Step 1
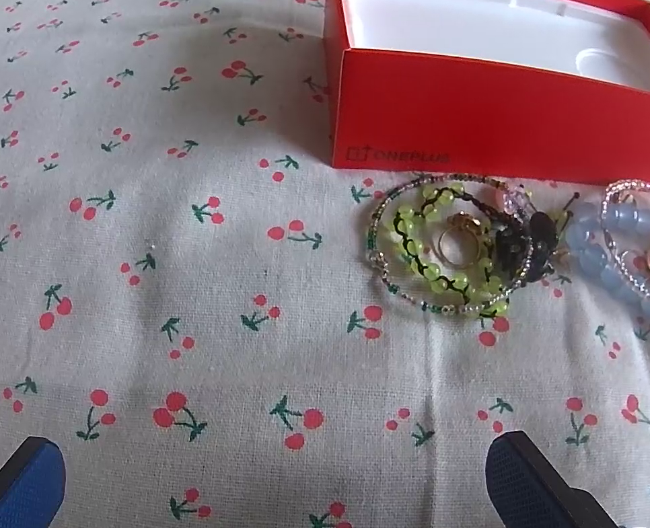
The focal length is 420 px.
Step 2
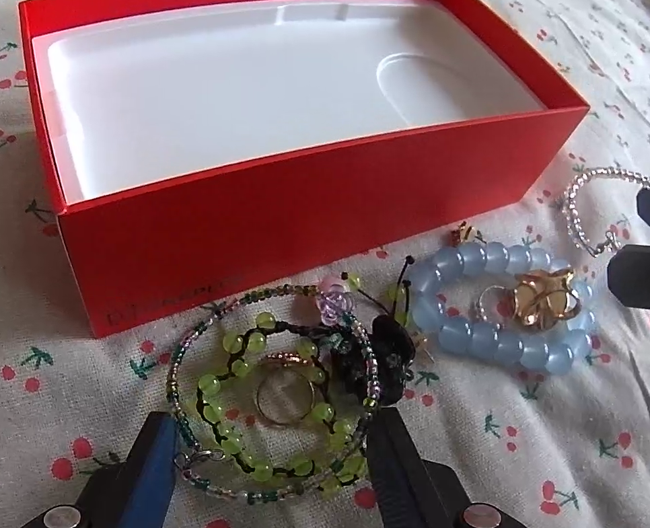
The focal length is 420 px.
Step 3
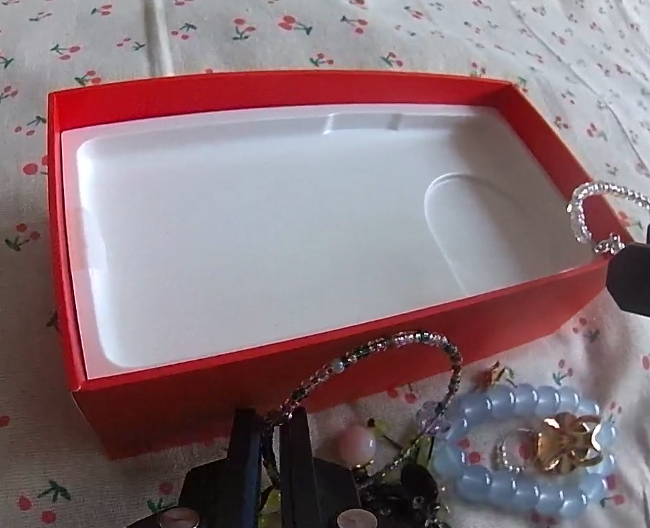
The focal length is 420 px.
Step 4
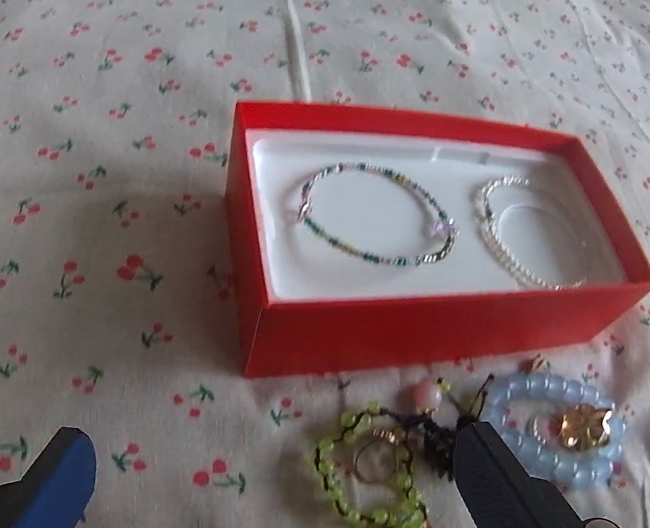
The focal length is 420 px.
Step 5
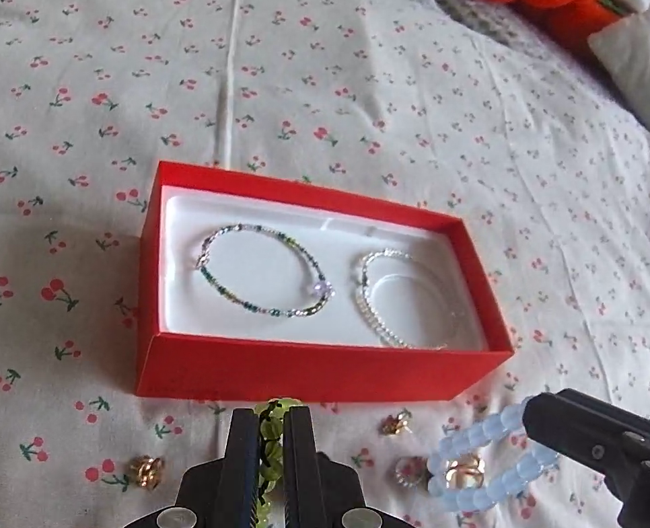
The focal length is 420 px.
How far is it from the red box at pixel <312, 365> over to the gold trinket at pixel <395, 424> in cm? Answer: The estimated distance from the gold trinket at pixel <395, 424> to the red box at pixel <312, 365> is 7.9 centimetres.
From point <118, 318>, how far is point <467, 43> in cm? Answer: Measured point to point, point <118, 318> and point <467, 43> are 51.6 centimetres apart.
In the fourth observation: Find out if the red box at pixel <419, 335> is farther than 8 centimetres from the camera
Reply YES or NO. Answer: YES.
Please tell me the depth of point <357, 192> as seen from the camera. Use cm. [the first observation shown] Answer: From the lens, point <357, 192> is about 19.1 centimetres away.
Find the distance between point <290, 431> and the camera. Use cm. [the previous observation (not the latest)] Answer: In camera coordinates, point <290, 431> has a depth of 17.7 centimetres.
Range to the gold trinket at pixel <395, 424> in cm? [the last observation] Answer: Measured from the camera, the gold trinket at pixel <395, 424> is 25.3 centimetres away.
